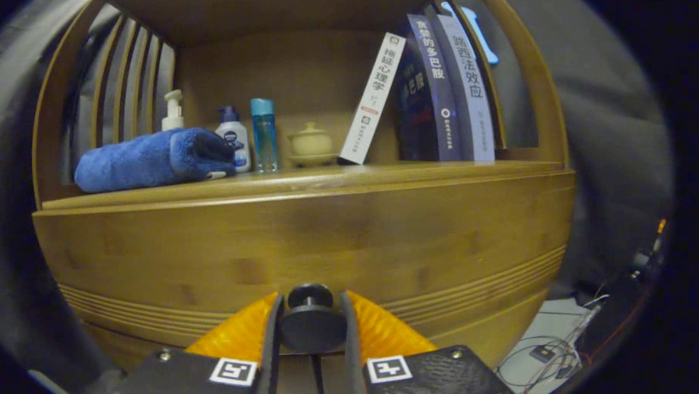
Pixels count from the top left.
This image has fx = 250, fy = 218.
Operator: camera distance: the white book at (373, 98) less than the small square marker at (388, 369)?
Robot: No.
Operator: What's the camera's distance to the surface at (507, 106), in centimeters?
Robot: 63.4
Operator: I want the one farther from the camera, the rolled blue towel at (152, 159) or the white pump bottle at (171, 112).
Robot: white pump bottle
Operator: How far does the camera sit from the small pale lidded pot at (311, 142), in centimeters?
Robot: 37.9
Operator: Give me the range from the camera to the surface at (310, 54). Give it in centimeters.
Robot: 46.0
